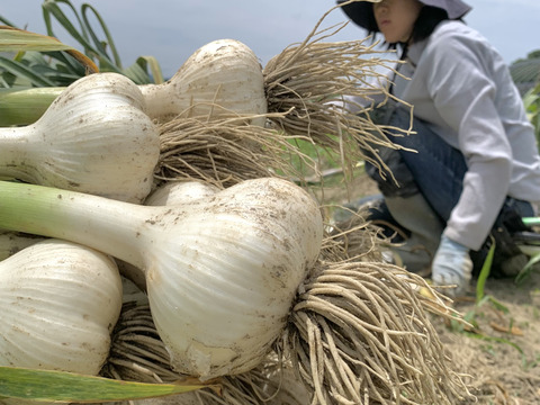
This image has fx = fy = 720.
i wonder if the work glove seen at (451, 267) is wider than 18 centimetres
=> No
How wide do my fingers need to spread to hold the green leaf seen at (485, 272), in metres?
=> Probably around 0.018 metres.
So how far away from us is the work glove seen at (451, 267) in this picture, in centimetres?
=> Estimated at 174.7 centimetres.
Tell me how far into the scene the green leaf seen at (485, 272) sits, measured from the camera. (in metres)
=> Roughly 1.618 metres from the viewpoint.
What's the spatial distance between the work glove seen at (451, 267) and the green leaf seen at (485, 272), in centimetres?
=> 13.6 centimetres or so.
